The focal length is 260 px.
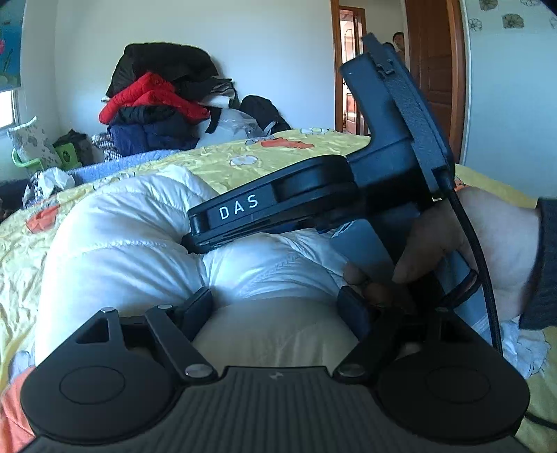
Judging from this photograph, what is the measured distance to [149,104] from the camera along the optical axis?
1.161 m

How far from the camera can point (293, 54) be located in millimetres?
1631

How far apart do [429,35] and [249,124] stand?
5.715ft

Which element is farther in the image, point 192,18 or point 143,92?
point 192,18

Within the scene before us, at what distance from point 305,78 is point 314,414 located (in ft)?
6.859

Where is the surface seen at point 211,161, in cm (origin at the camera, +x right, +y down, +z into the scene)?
(-13.5, -14.8, 52.5)

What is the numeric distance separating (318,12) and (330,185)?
215.9 centimetres

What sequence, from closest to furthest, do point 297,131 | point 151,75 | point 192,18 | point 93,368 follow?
point 93,368 → point 297,131 → point 151,75 → point 192,18

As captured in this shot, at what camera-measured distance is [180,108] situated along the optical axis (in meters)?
1.308

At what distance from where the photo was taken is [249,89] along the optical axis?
175.8cm

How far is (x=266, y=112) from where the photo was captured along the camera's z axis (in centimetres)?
172.2

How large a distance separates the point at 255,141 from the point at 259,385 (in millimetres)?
664

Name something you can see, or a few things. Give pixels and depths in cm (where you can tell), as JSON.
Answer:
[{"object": "yellow flowered bedspread", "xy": [265, 160], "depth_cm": 51.0}, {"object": "person", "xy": [399, 42], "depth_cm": 217.7}, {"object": "white puffy jacket", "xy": [132, 237]}]

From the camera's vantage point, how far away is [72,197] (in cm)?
43.0

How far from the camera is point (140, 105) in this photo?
3.793 feet

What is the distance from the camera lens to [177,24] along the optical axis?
1.425 meters

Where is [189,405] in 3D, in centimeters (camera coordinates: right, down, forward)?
(-1.9, 3.8, 4.6)

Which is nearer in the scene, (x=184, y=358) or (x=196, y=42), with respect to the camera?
(x=184, y=358)
